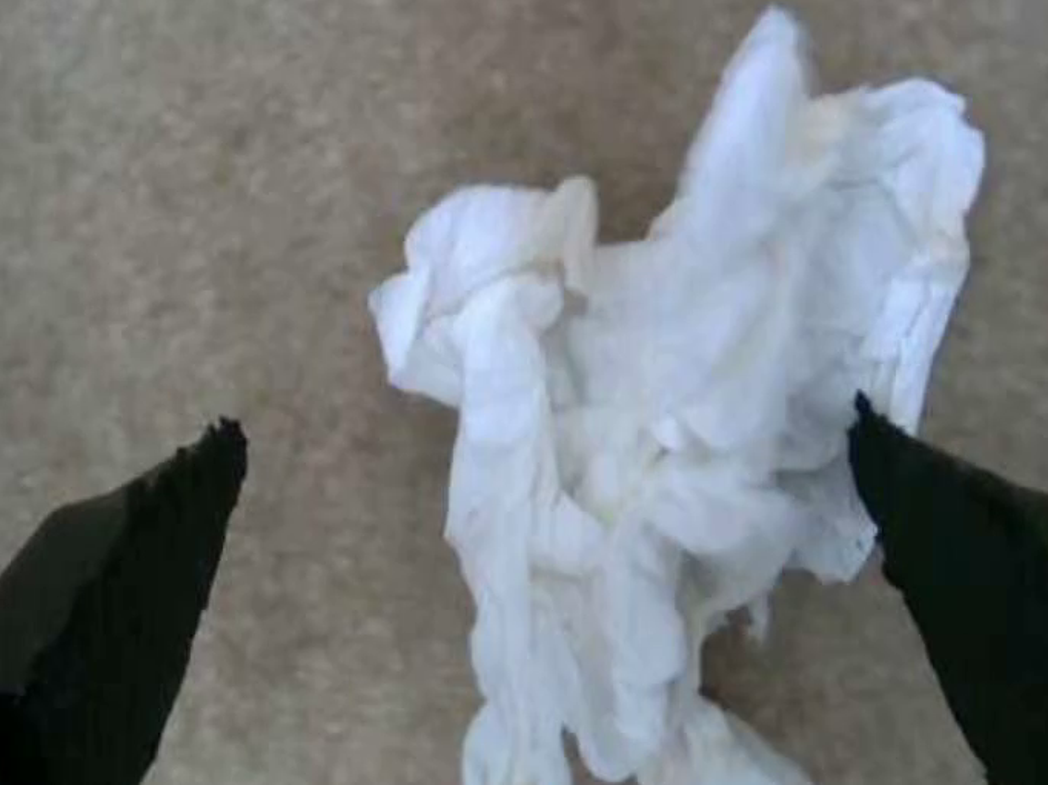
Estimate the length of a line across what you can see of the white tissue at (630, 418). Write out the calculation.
True size ≈ 7.7 cm
Edge pixels: (384, 354), (850, 476)
Size in the image = √((850 − 384)² + (476 − 354)²) = 482 px
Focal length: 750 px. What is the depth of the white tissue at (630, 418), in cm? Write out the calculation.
Depth = focal length × true size / size in the image = 750 × 7.7 / 482 = 12.0 cm
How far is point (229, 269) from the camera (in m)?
0.143
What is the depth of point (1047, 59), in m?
0.109
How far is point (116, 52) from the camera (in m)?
0.145
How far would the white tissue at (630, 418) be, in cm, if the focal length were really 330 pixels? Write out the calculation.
Depth = focal length × true size / size in the image = 330 × 7.7 / 482 = 5.3 cm
